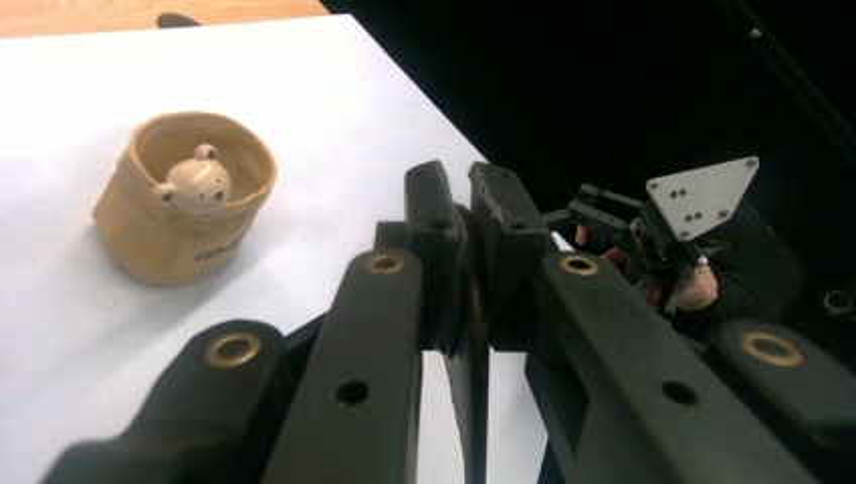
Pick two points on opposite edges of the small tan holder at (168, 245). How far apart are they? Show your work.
Actual span ≈ 10.5 cm
Edge pixels: (138, 277), (225, 118)
Apparent span = √((225 − 138)² + (277 − 118)²) = 181 px
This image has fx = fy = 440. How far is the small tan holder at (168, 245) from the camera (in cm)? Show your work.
Depth = focal length × actual span ÷ apparent span = 440 × 10.5 ÷ 181 = 25.5 cm
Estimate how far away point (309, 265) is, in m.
0.341
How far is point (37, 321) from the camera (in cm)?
21.9
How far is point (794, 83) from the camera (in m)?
0.991
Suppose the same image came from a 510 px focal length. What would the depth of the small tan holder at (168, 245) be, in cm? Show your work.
Depth = focal length × actual span ÷ apparent span = 510 × 10.5 ÷ 181 = 29.6 cm
